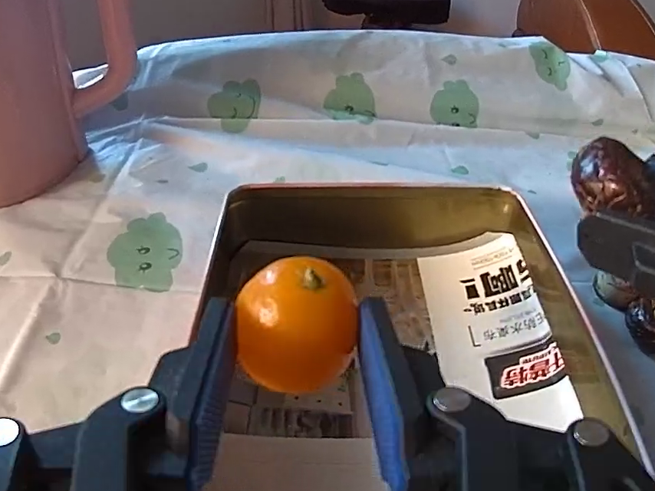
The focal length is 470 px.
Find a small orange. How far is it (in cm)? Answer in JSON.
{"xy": [298, 320], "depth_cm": 10.8}
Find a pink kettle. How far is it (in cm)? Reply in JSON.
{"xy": [0, 106], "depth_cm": 27.7}
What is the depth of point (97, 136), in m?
0.384
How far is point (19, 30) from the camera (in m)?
0.269
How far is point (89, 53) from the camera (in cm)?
125.2
